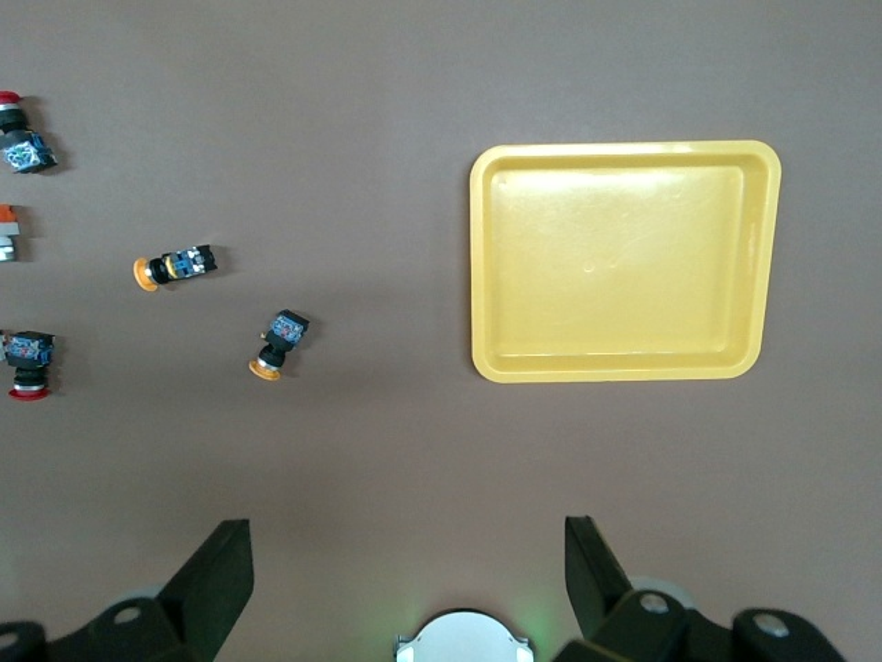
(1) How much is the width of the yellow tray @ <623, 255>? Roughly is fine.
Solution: ~34 centimeters.
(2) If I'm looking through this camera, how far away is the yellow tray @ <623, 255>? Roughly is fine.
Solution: ~62 centimeters.
